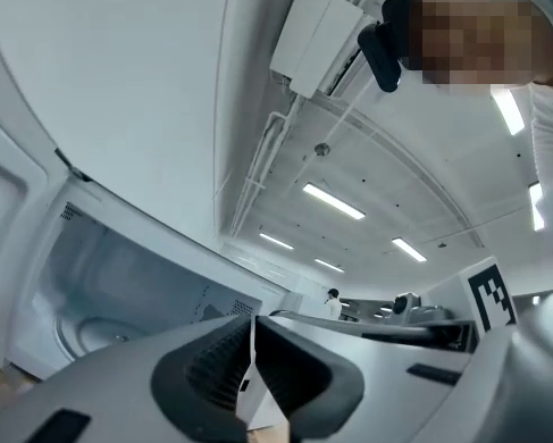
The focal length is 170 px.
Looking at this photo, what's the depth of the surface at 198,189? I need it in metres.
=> Estimated at 1.862 metres.
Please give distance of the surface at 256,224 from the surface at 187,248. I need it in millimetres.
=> Best guess: 5382 millimetres.
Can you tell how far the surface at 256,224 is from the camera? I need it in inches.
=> Close to 217.7 inches.
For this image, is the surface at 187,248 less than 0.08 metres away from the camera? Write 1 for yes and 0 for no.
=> 0
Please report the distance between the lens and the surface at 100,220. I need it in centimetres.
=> About 12.0 centimetres.
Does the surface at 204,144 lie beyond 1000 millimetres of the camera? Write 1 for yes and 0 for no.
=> 1
